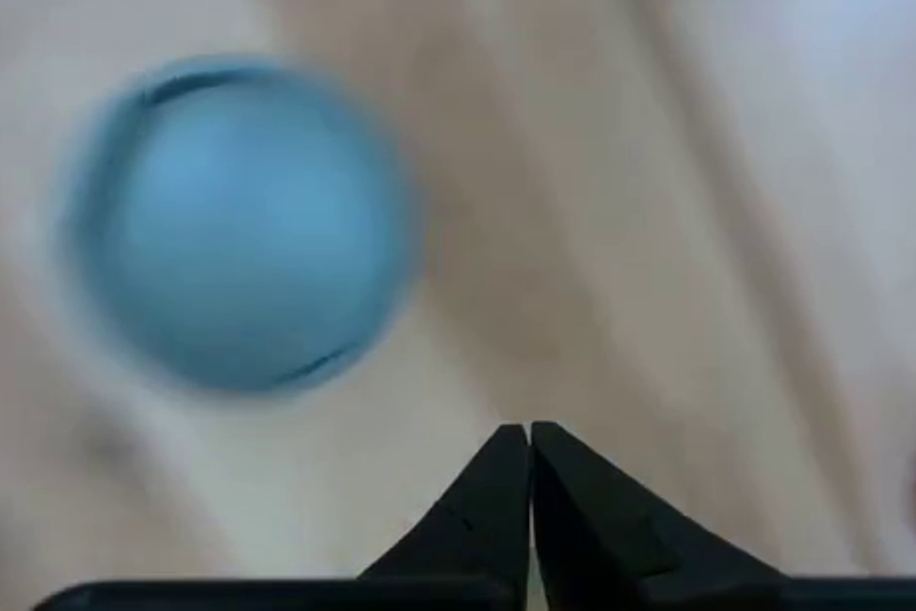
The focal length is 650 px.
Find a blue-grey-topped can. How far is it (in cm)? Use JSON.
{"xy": [234, 233], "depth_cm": 17.3}
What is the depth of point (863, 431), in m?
0.22
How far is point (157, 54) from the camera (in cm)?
16.3
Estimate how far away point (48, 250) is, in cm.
16.4
